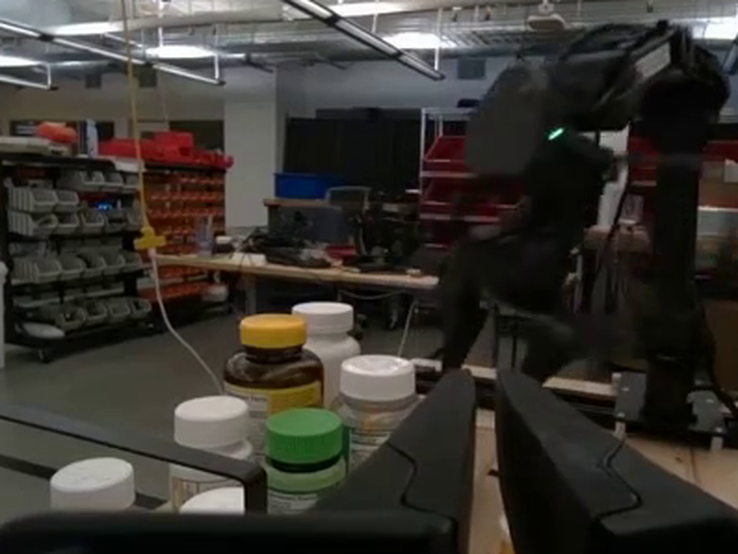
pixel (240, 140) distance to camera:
5.50 meters
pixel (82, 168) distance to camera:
4.15 meters
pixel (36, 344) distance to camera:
3.92 meters
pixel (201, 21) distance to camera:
5.04 meters
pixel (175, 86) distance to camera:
5.62 meters
